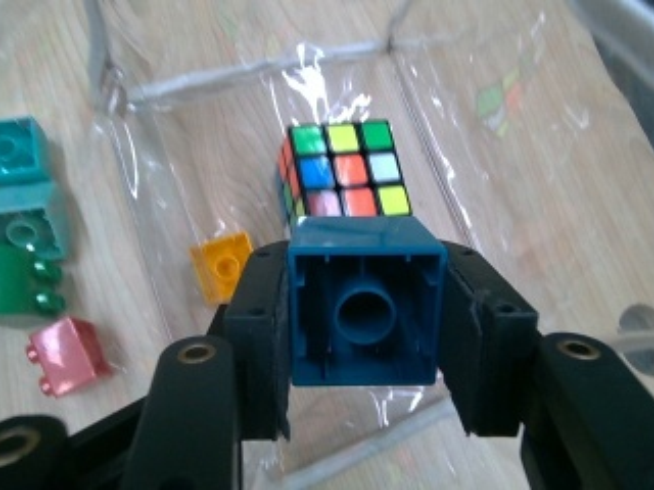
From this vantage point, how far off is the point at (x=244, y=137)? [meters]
It's 0.277 meters away.
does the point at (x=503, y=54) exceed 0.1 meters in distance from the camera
yes
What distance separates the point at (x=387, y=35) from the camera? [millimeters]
Somewhere near 313 millimeters.
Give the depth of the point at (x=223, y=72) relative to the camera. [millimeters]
Close to 282 millimeters.
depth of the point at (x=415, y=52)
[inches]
Close to 12.7 inches.
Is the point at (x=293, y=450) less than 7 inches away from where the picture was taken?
no
